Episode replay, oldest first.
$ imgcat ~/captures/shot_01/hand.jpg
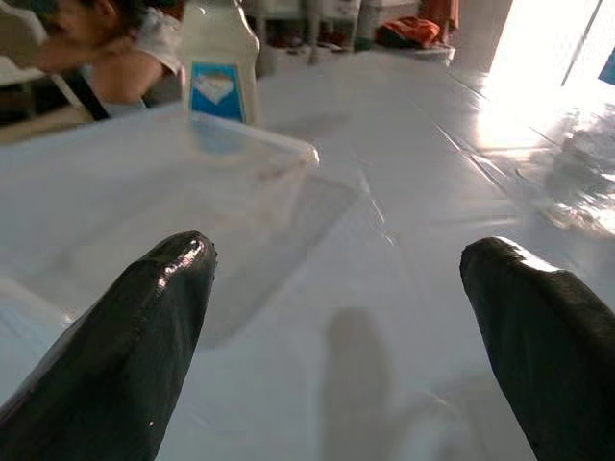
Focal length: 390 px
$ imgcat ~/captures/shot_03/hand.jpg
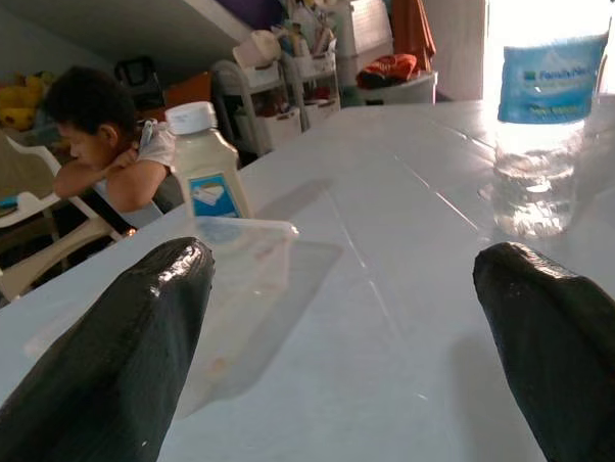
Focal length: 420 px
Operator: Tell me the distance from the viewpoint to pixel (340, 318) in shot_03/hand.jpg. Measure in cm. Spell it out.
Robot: Twenty-seven centimetres
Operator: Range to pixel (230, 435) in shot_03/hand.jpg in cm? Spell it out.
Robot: Twenty-one centimetres
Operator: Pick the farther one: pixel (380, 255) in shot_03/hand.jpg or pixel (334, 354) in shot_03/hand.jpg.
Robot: Pixel (380, 255) in shot_03/hand.jpg
